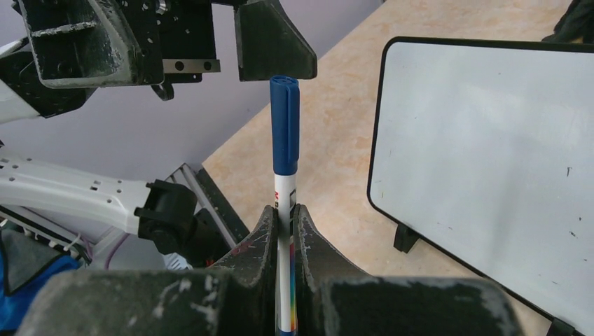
The point at 264,244 sits 9 cm from the camera.
Looking through the camera, the point at 466,17 is about 61 cm away.
Comparing how far the point at 146,192 and the point at 23,303 are from the camera, the nearer is the point at 146,192.
The camera depth at the point at 317,41 is 82 cm.
